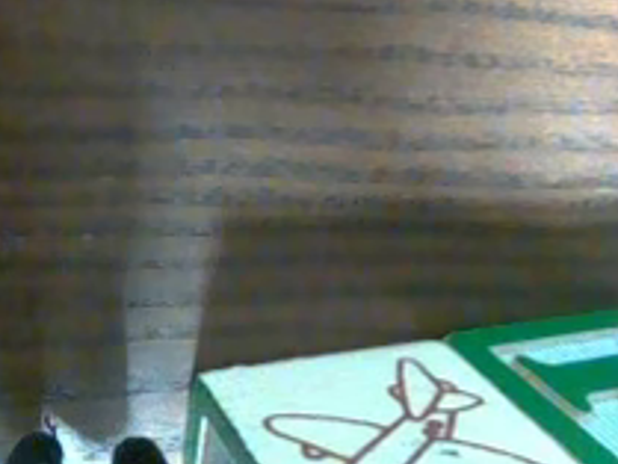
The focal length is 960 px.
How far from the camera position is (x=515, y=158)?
11.4 centimetres

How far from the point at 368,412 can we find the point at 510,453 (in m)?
0.014

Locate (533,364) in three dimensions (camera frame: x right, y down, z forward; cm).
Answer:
(2.4, 1.5, 11.7)

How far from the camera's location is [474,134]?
0.110 m

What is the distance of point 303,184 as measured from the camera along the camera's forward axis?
0.334 ft

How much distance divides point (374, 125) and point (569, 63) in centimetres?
2.4

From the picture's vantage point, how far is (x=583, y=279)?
128mm

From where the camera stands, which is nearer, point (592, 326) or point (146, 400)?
point (146, 400)

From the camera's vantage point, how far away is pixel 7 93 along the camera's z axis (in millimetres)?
82

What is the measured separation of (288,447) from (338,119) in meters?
0.033

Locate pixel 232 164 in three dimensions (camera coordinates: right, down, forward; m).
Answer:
(-0.008, -0.007, 0.096)

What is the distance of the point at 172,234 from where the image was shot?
9.7 cm

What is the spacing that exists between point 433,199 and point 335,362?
2.1 centimetres

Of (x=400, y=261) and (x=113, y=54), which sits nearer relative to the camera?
(x=113, y=54)

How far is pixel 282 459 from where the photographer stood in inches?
3.70

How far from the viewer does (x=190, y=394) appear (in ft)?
0.349

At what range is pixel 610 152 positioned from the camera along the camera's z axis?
0.397 ft

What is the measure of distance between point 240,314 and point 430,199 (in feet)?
0.080

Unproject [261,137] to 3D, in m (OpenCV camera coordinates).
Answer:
(-0.005, -0.009, 0.097)

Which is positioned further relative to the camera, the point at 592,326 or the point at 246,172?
the point at 592,326
